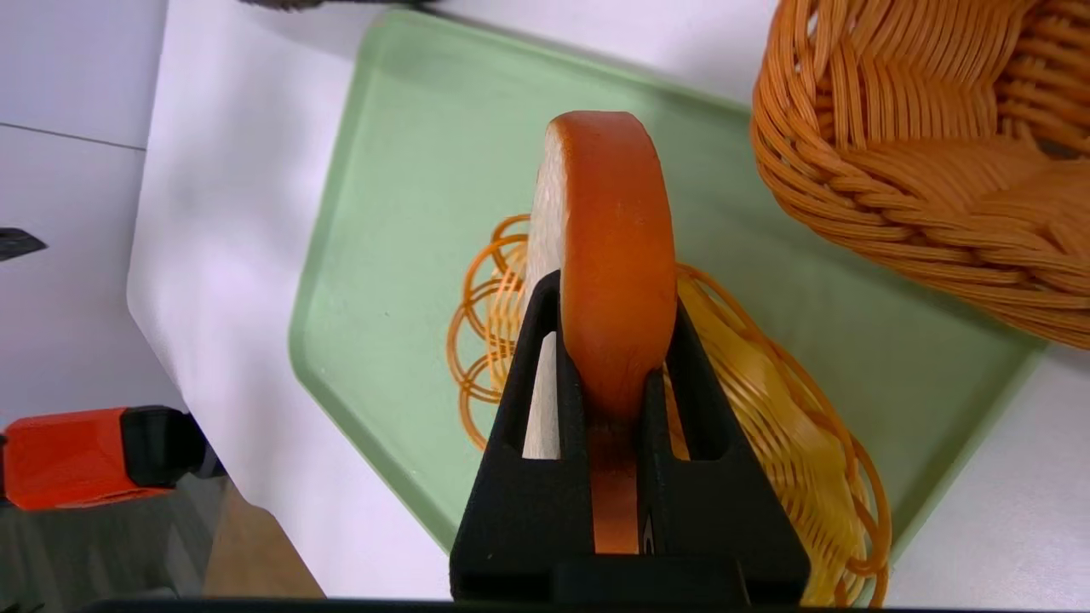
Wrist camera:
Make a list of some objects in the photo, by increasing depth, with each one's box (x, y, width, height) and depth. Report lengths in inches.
orange wicker basket: [751, 0, 339, 348]; 5.4 in
green tray: [290, 11, 752, 541]; 13.0 in
red and black object: [0, 405, 225, 106]; 20.7 in

